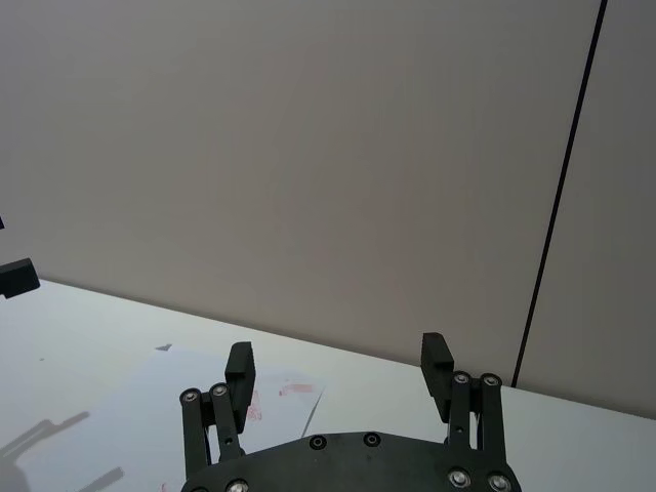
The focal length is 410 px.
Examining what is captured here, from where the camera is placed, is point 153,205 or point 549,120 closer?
point 549,120

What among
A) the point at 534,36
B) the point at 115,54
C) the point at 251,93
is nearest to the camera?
the point at 534,36

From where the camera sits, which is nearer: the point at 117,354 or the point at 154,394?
the point at 154,394

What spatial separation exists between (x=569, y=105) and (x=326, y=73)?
0.208m

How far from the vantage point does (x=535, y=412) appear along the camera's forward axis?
396mm

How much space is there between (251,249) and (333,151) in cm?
15.9

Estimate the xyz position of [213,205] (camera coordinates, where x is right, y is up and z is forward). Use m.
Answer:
(-0.132, 0.048, 0.474)

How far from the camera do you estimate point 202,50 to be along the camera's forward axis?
40.6 cm

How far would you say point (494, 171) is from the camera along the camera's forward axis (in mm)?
359

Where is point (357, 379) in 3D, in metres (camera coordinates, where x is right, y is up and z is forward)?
(0.033, -0.144, 0.437)

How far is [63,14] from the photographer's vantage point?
44.3 centimetres

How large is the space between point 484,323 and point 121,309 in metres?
0.462

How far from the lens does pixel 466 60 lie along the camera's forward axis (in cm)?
33.3

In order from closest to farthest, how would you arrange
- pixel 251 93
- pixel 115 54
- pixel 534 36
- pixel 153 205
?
1. pixel 534 36
2. pixel 251 93
3. pixel 115 54
4. pixel 153 205

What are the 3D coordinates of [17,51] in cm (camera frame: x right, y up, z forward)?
(-37.0, 23.4, 48.1)

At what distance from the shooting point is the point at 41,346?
0.470 metres

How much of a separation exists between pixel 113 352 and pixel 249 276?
0.179m

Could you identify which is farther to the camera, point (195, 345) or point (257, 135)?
point (195, 345)

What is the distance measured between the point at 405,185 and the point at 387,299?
0.131 m

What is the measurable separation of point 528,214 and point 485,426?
0.285 meters

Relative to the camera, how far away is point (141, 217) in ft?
1.700

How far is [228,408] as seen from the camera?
0.134m

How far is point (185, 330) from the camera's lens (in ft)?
1.668
